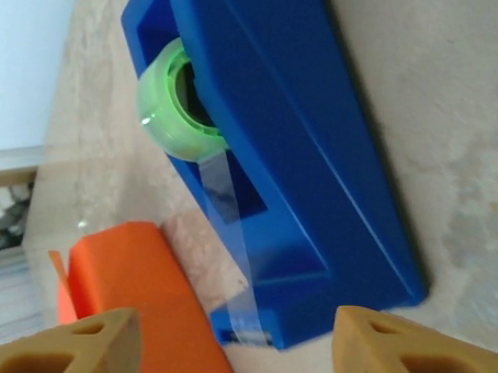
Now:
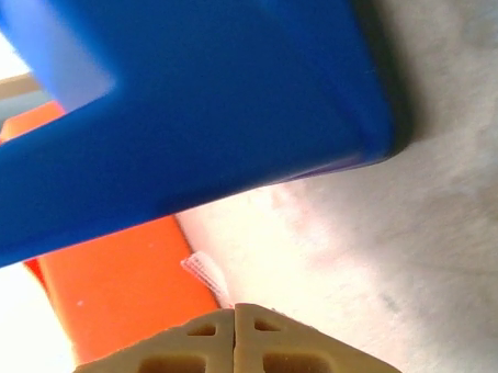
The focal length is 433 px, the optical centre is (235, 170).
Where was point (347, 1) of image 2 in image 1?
[406, 240]
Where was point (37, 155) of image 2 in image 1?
[306, 302]
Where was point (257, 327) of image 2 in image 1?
on the gripper
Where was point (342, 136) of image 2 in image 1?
[404, 296]
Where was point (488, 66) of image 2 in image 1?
[461, 274]
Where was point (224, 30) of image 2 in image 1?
[365, 252]
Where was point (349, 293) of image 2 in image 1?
out of view
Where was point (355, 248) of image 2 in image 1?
hidden
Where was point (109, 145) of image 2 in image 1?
[328, 299]
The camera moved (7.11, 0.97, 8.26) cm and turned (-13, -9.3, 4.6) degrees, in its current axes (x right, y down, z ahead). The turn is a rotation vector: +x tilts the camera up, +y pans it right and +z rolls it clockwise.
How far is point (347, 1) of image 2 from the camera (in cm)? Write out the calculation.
Match in image 1: (406, 240)
Lens distortion: small
With the camera's turn undone = (406, 240) rotated by (13, 9.3, -4.6) degrees = (494, 125)
Parallax in x = 494 - 347 = 147 px
Pixels from centre = 494 - 235 = 259 px
Depth = (focal length · move right - pixels from centre · move ahead) / parallax = (433 · 7.11 - 259 · 8.26) / 147 = (3078.63 - 2139.34) / 147 = 939.29 / 147 = 6.4 cm
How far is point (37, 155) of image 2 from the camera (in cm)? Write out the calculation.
Match in image 1: (306, 302)
Lens distortion: small
With the camera's turn undone = (306, 302) rotated by (13, 9.3, -4.6) degrees = (383, 194)
Parallax in x = 383 - 37 = 346 px
Pixels from centre = 383 - 235 = 148 px
Depth = (focal length · move right - pixels from centre · move ahead) / parallax = (433 · 7.11 - 148 · 8.26) / 346 = (3078.63 - 1222.48) / 346 = 1856.15 / 346 = 5.4 cm
